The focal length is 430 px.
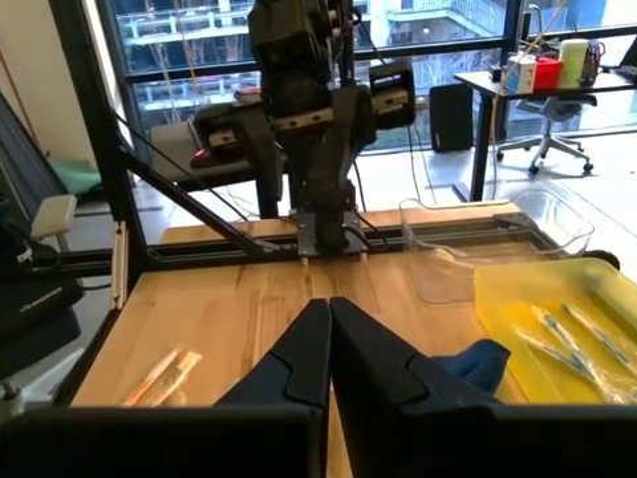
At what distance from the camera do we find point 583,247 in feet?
2.102

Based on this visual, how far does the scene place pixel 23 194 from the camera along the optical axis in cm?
269.3

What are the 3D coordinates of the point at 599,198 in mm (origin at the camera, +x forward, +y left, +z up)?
(2974, -1877, 272)

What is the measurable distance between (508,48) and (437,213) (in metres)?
3.366

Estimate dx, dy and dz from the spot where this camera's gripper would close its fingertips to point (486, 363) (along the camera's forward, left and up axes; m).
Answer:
(0.377, -0.181, -0.119)

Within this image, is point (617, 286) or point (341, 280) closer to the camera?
point (617, 286)

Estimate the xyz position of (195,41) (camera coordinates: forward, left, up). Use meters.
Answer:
(3.382, 0.985, 1.581)

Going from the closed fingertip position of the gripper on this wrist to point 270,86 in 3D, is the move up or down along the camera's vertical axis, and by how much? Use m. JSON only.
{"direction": "up", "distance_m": 0.144}

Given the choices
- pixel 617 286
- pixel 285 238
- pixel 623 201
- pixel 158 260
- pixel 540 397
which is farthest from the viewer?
pixel 623 201

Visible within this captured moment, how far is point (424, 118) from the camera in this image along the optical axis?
3753mm

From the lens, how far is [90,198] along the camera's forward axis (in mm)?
3414

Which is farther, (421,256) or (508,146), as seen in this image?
(508,146)

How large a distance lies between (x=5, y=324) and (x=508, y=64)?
246.9 cm

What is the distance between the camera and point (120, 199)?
72.2 centimetres

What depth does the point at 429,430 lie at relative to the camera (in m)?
0.049

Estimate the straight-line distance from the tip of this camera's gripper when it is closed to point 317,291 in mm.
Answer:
602

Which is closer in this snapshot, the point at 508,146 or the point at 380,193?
the point at 380,193

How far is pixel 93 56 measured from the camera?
2.049ft

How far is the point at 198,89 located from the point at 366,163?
156.2cm

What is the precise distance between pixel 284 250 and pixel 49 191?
295.0 cm

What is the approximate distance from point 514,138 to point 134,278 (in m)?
3.689

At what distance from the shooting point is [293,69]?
0.349m

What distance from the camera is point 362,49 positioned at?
3667mm

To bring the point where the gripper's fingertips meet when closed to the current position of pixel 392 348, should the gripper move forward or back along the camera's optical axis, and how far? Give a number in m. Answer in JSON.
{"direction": "back", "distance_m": 0.033}

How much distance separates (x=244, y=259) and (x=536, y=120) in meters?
3.635

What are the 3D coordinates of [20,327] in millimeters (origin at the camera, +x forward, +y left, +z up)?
(1103, 801, -237)

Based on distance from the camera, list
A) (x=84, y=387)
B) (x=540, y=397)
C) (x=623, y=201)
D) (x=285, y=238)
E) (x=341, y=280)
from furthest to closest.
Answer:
(x=623, y=201), (x=285, y=238), (x=341, y=280), (x=84, y=387), (x=540, y=397)
